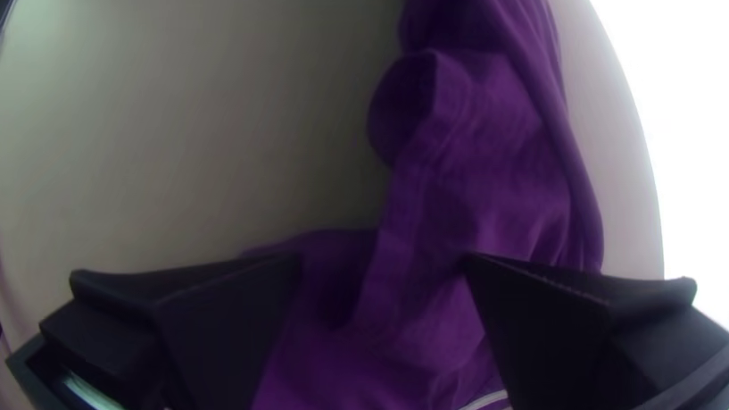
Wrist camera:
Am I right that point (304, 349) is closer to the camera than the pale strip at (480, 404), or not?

Yes

